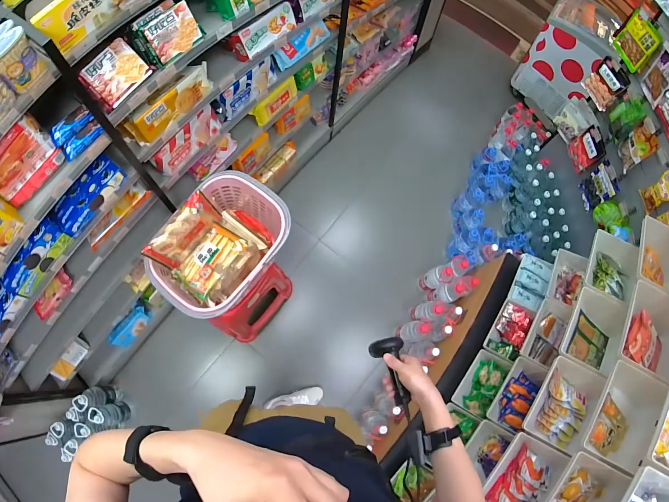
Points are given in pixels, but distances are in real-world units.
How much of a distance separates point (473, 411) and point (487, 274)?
59.9 centimetres

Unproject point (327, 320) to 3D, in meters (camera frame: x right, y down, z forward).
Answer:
(-0.032, 0.350, 1.728)

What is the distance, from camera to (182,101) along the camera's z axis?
2.456ft

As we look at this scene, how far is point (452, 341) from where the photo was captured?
132.6 centimetres

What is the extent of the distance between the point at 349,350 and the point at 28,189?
1.522 meters

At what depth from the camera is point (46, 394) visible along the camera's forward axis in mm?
925

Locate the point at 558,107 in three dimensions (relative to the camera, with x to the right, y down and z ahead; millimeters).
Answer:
(1677, -1020, 1968)

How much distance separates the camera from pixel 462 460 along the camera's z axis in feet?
1.572

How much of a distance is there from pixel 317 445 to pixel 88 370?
3.964 ft

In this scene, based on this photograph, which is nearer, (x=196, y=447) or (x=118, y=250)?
(x=196, y=447)

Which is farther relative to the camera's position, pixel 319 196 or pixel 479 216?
pixel 319 196

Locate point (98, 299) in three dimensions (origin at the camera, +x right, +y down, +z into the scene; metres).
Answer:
(-0.768, 0.160, 0.937)

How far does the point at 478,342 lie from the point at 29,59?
148.8 centimetres

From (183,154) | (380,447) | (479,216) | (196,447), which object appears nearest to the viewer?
(196,447)

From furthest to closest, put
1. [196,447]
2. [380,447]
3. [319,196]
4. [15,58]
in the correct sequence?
[319,196], [380,447], [15,58], [196,447]

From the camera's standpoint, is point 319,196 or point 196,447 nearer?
point 196,447

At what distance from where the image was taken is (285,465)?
22.5cm

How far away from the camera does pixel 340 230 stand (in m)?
1.839

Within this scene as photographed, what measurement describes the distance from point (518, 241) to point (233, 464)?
1.736 m

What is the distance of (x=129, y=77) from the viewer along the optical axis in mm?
572

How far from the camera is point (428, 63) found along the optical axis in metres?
2.113

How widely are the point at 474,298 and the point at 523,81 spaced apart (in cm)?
166.7

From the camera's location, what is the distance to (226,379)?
148.6 centimetres
